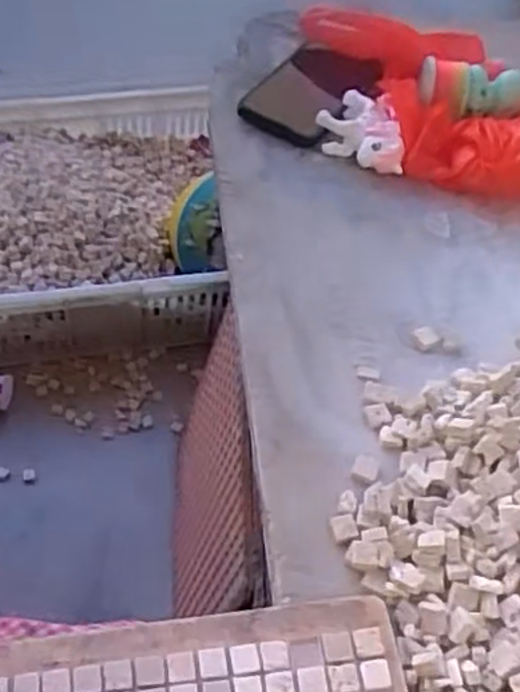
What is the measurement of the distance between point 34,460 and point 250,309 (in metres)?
0.545

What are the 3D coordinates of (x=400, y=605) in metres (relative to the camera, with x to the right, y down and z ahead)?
(0.081, 0.151, 0.471)

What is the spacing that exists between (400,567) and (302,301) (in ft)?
0.714

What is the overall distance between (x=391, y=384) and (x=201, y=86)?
2.561 ft

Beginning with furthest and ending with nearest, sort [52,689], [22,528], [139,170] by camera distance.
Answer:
1. [139,170]
2. [22,528]
3. [52,689]

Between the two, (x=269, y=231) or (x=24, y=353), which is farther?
(x=24, y=353)

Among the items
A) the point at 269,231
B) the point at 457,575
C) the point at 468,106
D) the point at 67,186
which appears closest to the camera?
the point at 457,575

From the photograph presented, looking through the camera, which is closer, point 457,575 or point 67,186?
point 457,575

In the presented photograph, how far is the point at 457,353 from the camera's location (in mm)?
613

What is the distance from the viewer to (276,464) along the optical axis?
21.18 inches

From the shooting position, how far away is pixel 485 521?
49.1cm

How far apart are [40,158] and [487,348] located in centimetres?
75.9

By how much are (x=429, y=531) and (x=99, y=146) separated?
36.15 inches

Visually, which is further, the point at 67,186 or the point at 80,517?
the point at 67,186

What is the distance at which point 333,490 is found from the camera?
526 mm

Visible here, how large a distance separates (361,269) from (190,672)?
0.339 meters

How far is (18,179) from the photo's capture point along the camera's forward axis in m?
1.110

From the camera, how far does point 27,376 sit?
1.101 m

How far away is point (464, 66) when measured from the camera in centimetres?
72.8

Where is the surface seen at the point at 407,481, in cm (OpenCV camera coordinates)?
(9.3, 8.7, 52.4)

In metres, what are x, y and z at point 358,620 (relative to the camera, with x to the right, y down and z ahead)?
(0.056, 0.156, 0.460)

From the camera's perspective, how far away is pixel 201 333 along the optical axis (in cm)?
115.2

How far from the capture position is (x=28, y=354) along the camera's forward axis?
1113 mm
